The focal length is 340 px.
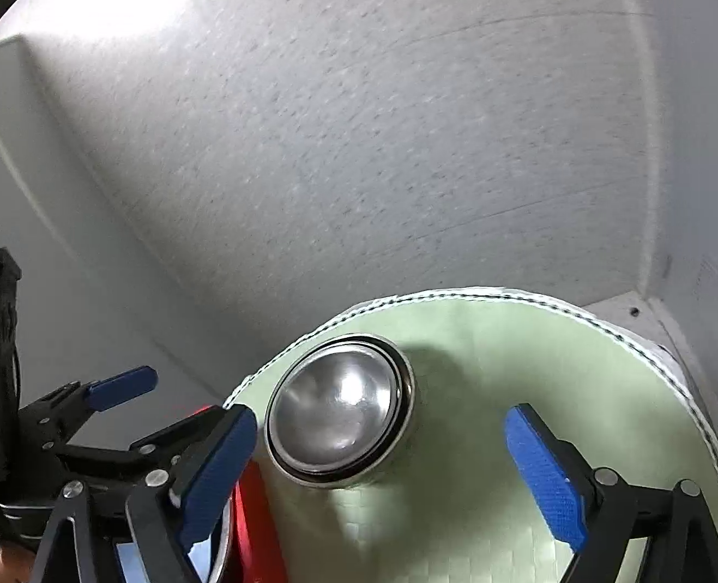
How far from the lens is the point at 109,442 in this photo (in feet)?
2.502

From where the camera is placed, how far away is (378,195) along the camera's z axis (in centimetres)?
99.7

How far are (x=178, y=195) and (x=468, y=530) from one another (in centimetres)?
119.8

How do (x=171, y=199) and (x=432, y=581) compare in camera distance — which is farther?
(x=171, y=199)

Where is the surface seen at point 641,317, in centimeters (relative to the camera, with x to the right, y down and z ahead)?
(115.8, 8.2, 102.4)

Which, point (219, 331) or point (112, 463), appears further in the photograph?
point (219, 331)

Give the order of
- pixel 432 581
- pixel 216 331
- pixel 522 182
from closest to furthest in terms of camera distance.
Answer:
pixel 432 581 < pixel 522 182 < pixel 216 331

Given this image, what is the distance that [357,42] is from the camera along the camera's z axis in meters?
0.707

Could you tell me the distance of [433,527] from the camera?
183 mm

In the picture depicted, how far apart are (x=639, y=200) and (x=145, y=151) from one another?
172.9cm

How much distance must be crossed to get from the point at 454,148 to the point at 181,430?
0.954 m

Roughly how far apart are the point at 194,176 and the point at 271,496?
3.344 feet

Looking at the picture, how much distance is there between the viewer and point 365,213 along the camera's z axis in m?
1.039

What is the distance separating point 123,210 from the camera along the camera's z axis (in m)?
1.041

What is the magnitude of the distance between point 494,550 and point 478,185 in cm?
97.0

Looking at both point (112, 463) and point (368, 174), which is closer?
point (112, 463)

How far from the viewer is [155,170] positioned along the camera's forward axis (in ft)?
3.110

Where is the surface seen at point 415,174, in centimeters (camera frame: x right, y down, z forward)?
(16.3, -34.7, 94.4)

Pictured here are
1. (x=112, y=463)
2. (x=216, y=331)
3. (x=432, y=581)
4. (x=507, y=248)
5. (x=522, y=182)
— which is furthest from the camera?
(x=216, y=331)

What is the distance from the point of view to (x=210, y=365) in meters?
1.281

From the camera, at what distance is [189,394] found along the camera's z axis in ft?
3.784

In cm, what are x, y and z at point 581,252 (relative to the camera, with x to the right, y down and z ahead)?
(82.0, -16.1, 104.8)

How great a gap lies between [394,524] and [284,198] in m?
0.978
